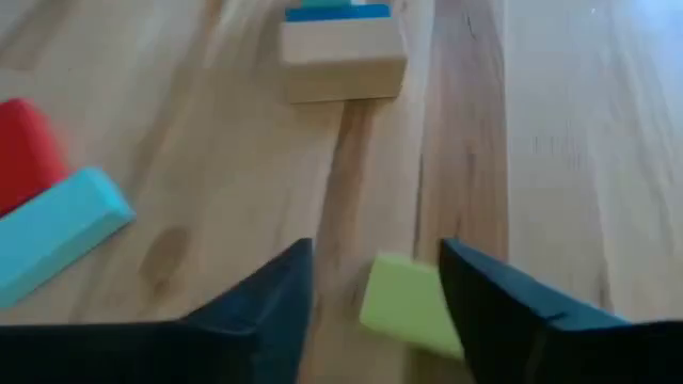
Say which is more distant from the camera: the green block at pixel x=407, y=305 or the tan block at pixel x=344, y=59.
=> tan block
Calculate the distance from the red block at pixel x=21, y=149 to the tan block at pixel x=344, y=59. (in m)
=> 0.155
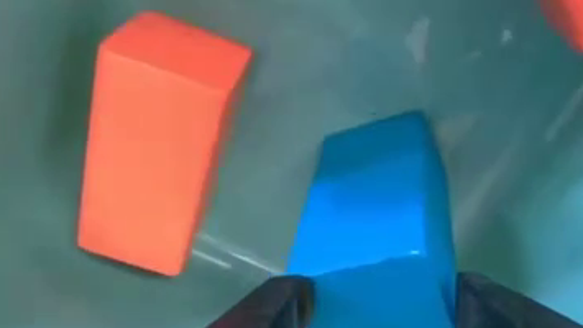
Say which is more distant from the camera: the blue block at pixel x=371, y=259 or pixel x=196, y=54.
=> pixel x=196, y=54
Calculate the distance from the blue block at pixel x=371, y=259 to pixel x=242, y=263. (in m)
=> 0.092
